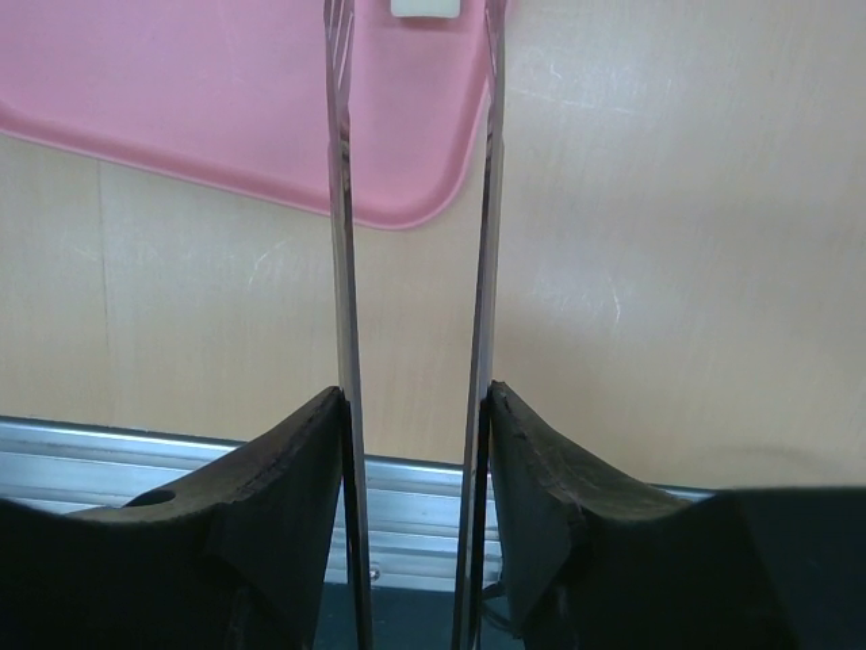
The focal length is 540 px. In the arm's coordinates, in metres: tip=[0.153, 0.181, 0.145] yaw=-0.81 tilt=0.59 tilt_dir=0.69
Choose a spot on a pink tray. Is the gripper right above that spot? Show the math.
Pink tray: pixel (203, 91)
Spot straight below the gripper: (413, 298)
Offset right in the picture ≈ -0.087 m
Offset up in the picture ≈ 0.095 m
Picture right, in the arm's axes = (cos(yaw), sin(yaw)) = (cos(-0.81), sin(-0.81)) = (0.689, -0.724)
Picture up, in the arm's axes = (-sin(yaw), cos(yaw)) = (0.724, 0.689)
Move = offset right × picture right + offset up × picture up = -0.087 × (0.689, -0.724) + 0.095 × (0.724, 0.689) = (0.009, 0.128) m
New position = tip + move = (0.153, 0.181) + (0.009, 0.128) = (0.162, 0.309) m
Distance to move = √(0.009² + 0.128²) = 0.128 m
Lined up (within 0.02 m)? 0.128 ≥ 0.02, so no
